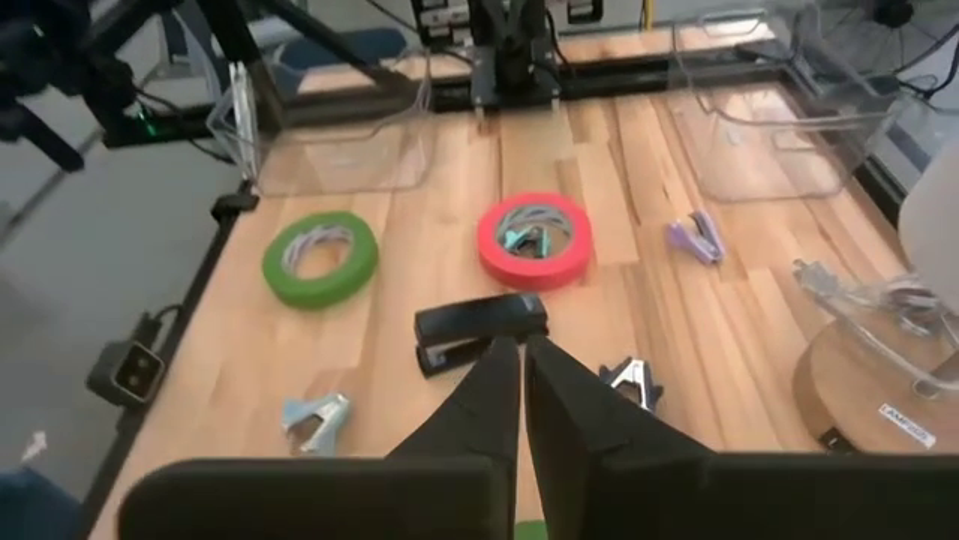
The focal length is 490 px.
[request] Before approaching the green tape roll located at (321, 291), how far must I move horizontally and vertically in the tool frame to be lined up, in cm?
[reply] left by 16.6; down by 13.3
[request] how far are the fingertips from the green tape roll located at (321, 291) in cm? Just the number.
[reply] 41.2
